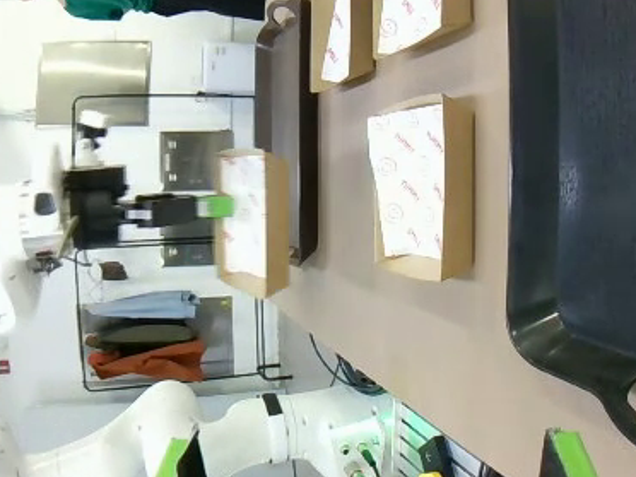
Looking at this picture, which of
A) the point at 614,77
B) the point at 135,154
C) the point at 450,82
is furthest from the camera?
the point at 135,154

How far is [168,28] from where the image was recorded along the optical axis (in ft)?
12.798

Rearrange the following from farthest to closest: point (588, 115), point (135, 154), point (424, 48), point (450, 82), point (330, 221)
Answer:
1. point (135, 154)
2. point (330, 221)
3. point (424, 48)
4. point (450, 82)
5. point (588, 115)

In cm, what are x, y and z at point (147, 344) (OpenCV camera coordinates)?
(-115.3, 70.1, 403.8)

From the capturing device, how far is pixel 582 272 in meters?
0.342

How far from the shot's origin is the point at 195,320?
4178 mm

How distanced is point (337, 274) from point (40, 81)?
364.1 centimetres

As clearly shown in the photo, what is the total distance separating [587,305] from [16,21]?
4.207m

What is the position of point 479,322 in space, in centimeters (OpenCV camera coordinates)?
(12.2, 6.3, 45.6)

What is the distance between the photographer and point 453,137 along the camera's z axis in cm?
45.8

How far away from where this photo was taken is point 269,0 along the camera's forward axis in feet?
3.528

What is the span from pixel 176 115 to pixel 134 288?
3.872ft

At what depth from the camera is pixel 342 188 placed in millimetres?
736

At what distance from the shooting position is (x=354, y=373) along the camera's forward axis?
3.313ft

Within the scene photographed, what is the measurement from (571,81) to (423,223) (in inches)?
7.44

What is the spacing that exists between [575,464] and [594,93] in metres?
0.269

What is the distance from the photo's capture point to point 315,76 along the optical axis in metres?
0.789

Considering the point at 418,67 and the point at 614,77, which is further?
the point at 418,67

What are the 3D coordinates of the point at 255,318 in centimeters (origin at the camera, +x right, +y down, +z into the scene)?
(-44.1, 55.9, 430.7)

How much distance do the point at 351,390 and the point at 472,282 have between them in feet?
1.990

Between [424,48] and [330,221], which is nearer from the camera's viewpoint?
[424,48]

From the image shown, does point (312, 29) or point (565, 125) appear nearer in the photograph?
point (565, 125)

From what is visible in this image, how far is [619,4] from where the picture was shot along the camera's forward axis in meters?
0.298
